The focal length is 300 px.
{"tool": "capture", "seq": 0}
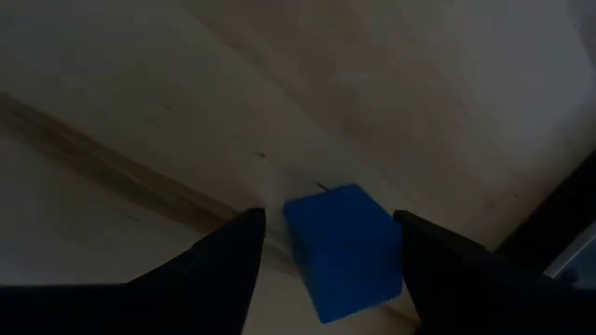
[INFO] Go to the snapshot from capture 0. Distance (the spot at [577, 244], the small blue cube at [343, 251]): 12.8 centimeters
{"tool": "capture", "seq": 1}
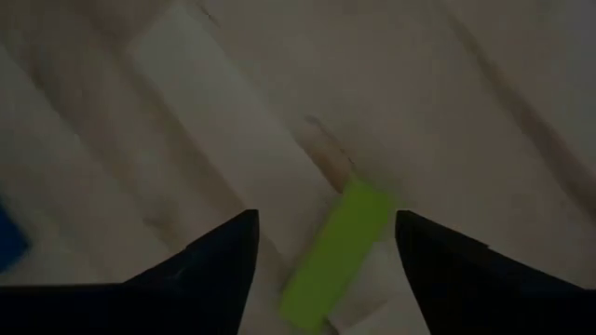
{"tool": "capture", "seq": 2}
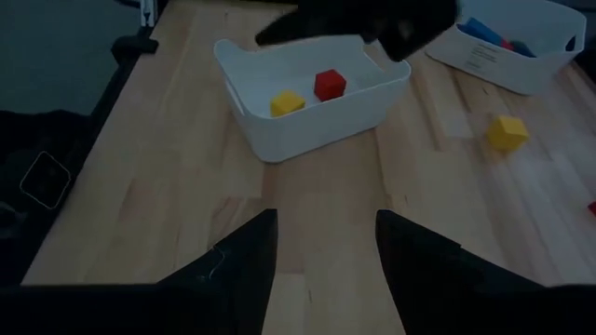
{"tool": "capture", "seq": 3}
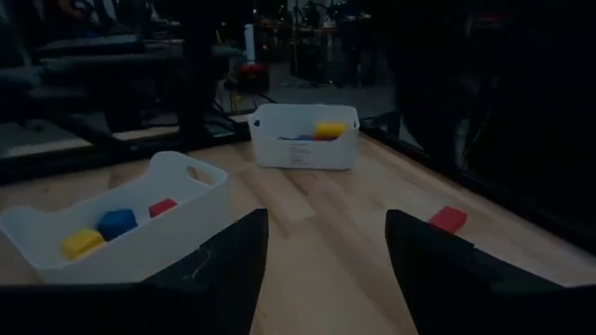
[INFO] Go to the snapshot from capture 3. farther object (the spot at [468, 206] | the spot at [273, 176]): The spot at [273, 176]
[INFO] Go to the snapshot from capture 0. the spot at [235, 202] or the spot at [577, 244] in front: The spot at [235, 202]
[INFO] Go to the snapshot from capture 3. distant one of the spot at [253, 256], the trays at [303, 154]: The trays at [303, 154]
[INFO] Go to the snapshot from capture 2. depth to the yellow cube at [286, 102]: 34.3 centimeters
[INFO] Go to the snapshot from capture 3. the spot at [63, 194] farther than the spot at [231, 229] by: 39.2 centimeters
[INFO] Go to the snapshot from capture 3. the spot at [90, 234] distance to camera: 33.6 centimeters
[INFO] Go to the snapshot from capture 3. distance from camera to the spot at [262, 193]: 48.0 centimeters
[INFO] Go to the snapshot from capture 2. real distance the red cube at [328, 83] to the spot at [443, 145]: 16.8 centimeters
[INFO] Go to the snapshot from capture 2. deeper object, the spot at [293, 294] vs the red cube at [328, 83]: The red cube at [328, 83]
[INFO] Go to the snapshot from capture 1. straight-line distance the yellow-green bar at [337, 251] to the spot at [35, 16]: 20.5 centimeters
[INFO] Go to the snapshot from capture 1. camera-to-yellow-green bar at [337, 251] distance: 14.2 centimeters
